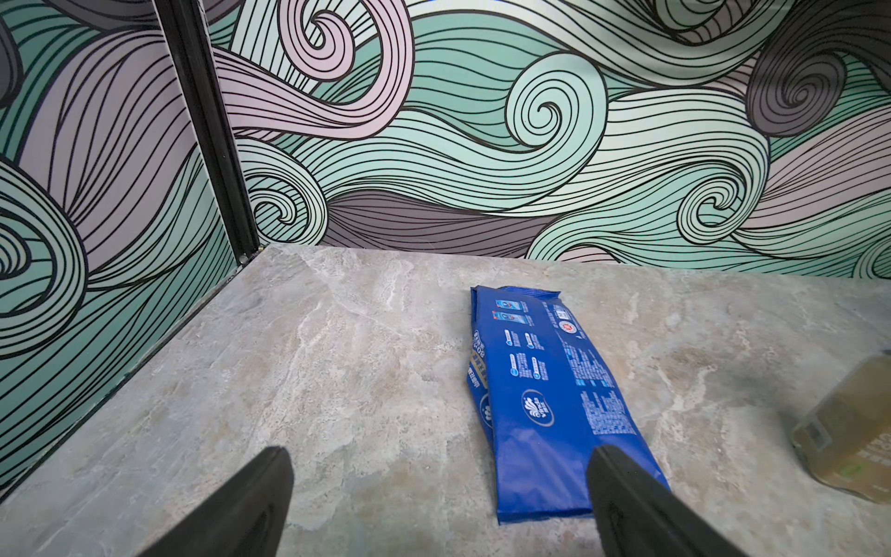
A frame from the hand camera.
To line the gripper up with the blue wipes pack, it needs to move 81 mm to the right.
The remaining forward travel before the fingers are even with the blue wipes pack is 107 mm.
